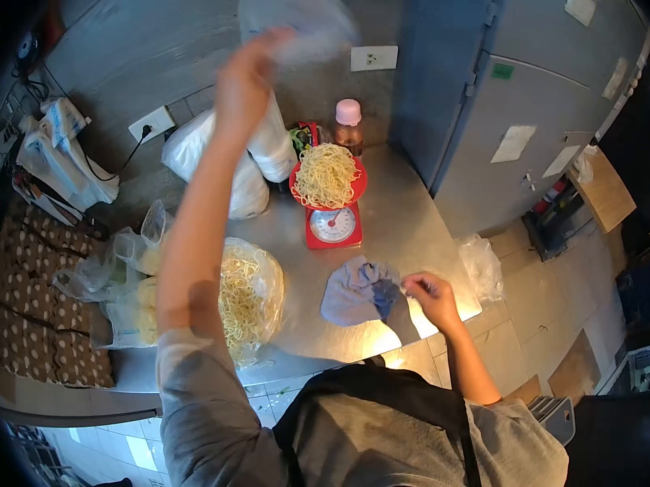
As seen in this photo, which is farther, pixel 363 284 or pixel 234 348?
pixel 363 284

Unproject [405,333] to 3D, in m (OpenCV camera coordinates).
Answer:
(0.184, 0.207, 0.528)

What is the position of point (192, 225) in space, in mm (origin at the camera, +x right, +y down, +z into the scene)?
(-132, -18, 224)

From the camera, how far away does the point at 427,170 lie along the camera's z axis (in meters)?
0.651

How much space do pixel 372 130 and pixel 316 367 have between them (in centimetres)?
68.7

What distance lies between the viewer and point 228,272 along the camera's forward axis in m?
0.528

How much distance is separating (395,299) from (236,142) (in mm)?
472

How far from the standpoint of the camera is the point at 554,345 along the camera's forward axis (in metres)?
0.981

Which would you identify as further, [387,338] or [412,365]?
[412,365]

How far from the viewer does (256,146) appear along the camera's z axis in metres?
0.532

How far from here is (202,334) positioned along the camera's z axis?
221 millimetres

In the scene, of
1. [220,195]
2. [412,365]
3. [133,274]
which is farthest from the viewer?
[412,365]

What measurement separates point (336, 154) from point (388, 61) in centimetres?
31.4

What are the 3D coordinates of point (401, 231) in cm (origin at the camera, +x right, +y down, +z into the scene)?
(19.9, -3.1, 63.1)

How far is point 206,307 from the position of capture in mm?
248

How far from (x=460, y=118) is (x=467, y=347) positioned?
1.548 ft

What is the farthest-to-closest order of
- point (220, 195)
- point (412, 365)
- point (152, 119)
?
point (412, 365) > point (152, 119) > point (220, 195)

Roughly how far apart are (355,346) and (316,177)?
0.373 m

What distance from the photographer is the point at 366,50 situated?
0.460 m

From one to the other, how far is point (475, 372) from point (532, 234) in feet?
5.374

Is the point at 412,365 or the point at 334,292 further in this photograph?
the point at 412,365

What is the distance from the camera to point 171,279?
0.740ft

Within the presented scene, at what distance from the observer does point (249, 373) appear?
0.508 metres
